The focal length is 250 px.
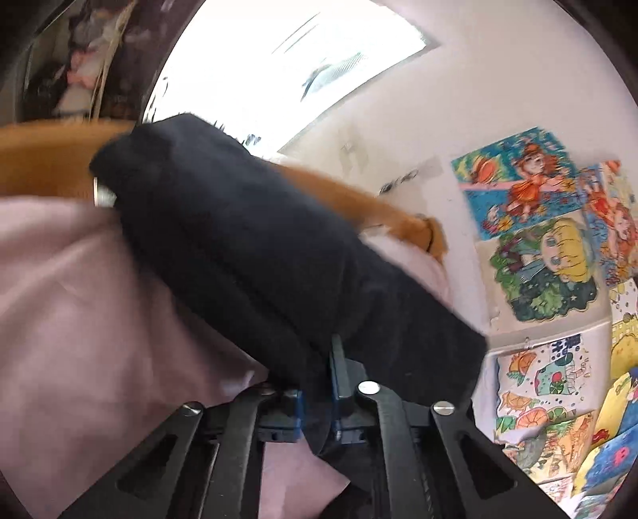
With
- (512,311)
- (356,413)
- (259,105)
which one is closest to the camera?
(356,413)

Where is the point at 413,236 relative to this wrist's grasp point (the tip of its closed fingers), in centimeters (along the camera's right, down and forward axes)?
(23.3, -12.9, 40.1)

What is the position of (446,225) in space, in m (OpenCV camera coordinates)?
(0.370, -0.146, 0.605)

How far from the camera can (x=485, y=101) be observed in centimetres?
46.8

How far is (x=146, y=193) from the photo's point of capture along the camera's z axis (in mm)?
89

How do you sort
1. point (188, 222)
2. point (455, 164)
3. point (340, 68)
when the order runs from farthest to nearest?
point (340, 68) > point (455, 164) > point (188, 222)

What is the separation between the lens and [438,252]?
0.577 metres

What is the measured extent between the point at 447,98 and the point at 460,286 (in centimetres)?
61.2

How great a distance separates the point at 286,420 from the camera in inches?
2.81

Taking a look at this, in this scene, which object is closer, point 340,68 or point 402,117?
point 402,117

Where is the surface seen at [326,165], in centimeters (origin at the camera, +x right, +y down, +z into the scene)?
(5.3, -43.7, 89.3)

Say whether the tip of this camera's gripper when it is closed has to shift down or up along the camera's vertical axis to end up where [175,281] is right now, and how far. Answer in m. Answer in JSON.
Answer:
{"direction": "up", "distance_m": 0.033}

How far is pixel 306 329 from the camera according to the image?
10.9 centimetres

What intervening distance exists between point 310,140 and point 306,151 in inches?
2.06

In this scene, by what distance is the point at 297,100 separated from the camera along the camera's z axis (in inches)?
40.33

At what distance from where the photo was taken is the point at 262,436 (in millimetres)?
67

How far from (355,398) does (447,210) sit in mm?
677

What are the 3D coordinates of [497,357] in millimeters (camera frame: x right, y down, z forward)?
(485, 210, 489)

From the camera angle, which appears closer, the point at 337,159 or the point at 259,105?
the point at 337,159

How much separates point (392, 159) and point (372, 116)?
8.58 inches

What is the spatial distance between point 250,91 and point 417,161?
1.166 m

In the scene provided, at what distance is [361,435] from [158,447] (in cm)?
6.4

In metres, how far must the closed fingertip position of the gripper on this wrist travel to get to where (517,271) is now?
0.622

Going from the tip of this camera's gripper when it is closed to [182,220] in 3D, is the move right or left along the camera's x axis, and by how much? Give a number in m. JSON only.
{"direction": "left", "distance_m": 0.056}

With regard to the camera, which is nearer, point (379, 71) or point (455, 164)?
point (455, 164)

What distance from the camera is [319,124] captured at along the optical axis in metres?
0.921

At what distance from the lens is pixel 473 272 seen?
55.4 cm
